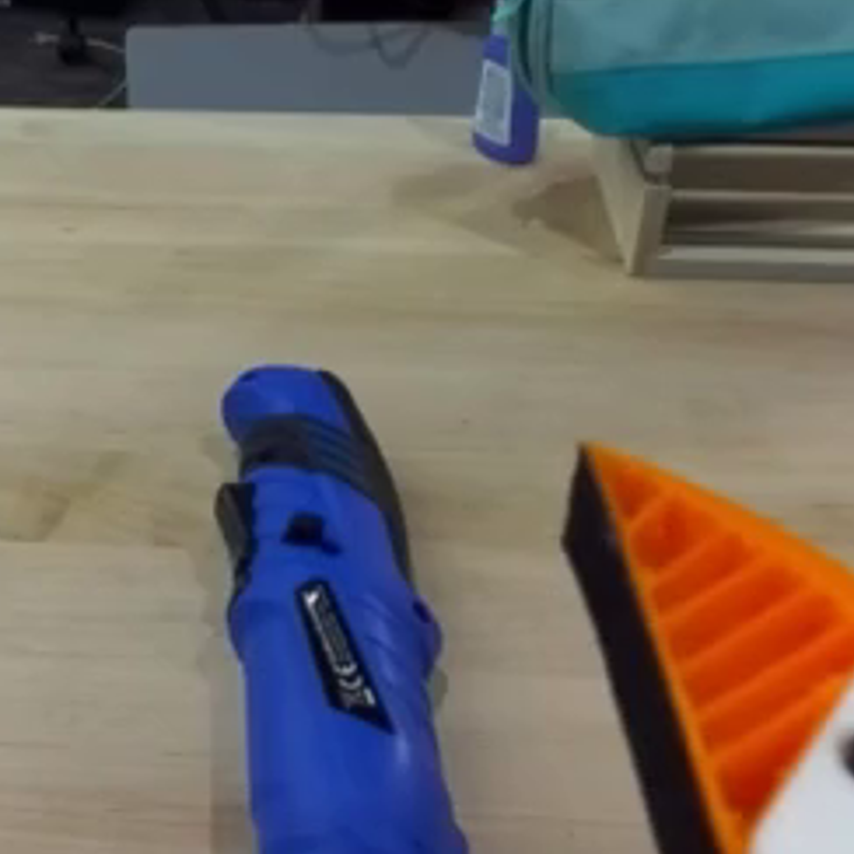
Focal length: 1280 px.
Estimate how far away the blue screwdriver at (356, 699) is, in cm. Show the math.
Real span ≈ 4.5 cm
Endpoints: (245, 714), (426, 691)
Span in the image = √((426 - 245)² + (714 - 691)²) = 182 px
Depth = focal length × real span / span in the image = 1280 × 4.5 / 182 = 31.6 cm
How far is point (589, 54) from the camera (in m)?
0.49
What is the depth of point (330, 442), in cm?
39.0
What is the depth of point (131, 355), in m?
0.49
